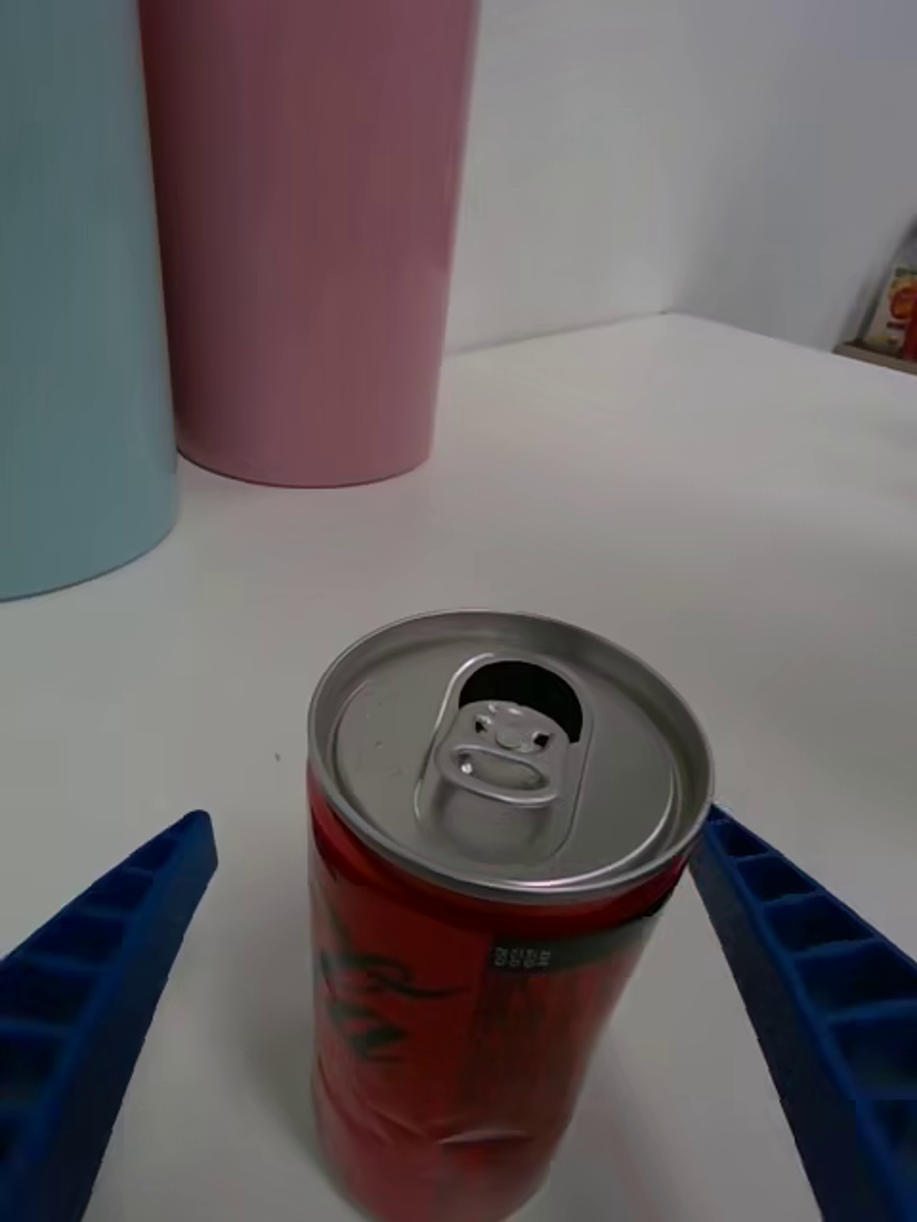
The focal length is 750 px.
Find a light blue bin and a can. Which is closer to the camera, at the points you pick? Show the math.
Light blue bin: pixel (86, 451), depth ≈ 27.3 cm
Can: pixel (488, 846), depth ≈ 8.4 cm
Depths: 8.4 < 27.3
Answer: can
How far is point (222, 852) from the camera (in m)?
0.20
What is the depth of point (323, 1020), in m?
0.11
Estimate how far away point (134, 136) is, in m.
0.25
